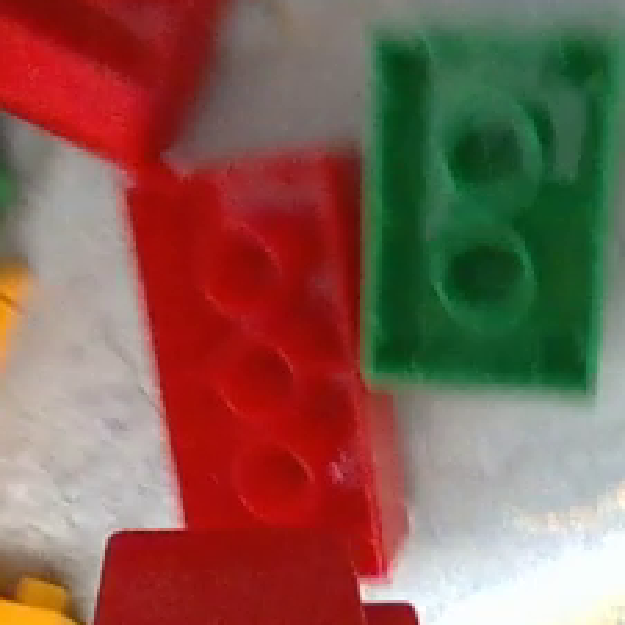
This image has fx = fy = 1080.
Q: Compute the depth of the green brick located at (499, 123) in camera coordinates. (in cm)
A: 14.0cm from the camera.
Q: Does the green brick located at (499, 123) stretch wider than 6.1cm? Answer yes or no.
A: No.
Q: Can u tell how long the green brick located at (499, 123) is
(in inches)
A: Best guess, 1.8in.
